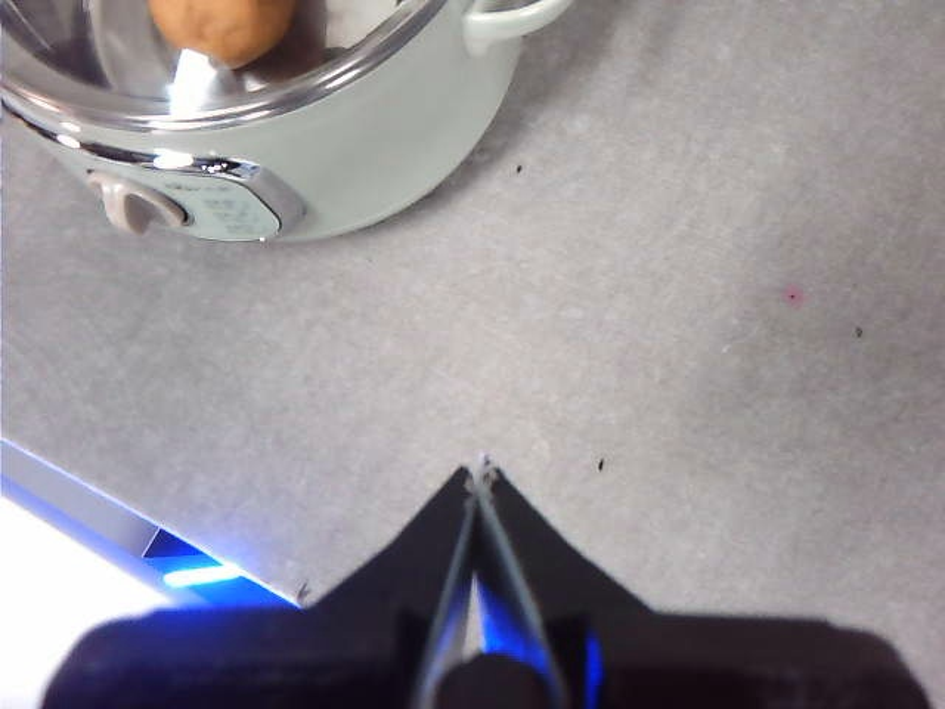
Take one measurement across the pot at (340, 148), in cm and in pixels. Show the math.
Real span ~ 19.9 cm
Edges: (21, 121), (490, 121)
Apparent span = 490 - 21 = 469 px
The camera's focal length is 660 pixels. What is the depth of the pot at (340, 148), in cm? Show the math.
Depth = focal length * real span / apparent span = 660 * 19.9 / 469 = 28.0 cm
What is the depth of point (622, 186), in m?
0.367
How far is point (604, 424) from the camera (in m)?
0.347
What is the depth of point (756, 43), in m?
0.376
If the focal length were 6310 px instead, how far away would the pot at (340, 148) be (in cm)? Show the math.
Depth = focal length * real span / apparent span = 6310 * 19.9 / 469 = 267.7 cm
